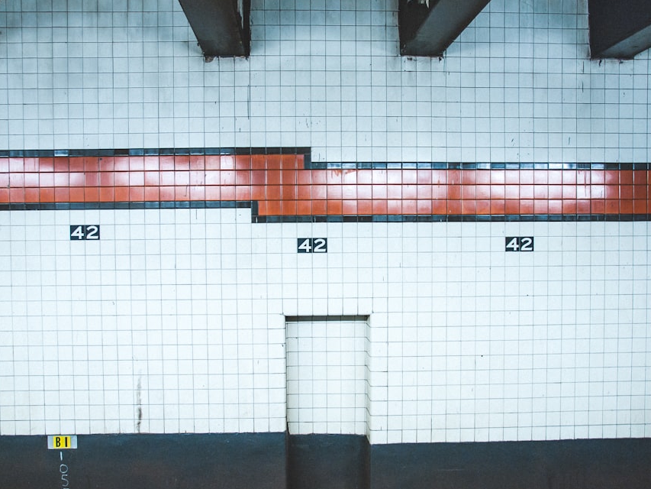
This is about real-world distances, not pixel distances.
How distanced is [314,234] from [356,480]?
1944 millimetres

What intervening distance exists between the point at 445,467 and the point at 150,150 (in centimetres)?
317

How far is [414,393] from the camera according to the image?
3183mm

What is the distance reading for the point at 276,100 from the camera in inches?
120

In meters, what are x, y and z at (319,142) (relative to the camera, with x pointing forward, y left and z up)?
(3.07, 0.05, 0.74)

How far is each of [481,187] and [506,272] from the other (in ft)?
2.13

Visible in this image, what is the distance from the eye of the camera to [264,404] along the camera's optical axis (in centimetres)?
314

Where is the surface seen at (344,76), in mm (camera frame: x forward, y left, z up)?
(3071, -136, 1218)

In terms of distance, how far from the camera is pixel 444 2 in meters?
2.37

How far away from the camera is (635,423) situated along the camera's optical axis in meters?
3.27

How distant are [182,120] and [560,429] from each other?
142 inches

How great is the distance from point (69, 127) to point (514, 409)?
12.6 ft

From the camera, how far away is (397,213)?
3.11 m

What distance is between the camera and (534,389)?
10.6 ft

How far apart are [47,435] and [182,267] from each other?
156 cm

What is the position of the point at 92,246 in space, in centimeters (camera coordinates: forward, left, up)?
(304, 167, -1)

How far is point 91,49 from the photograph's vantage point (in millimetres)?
2991

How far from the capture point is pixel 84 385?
10.1 feet
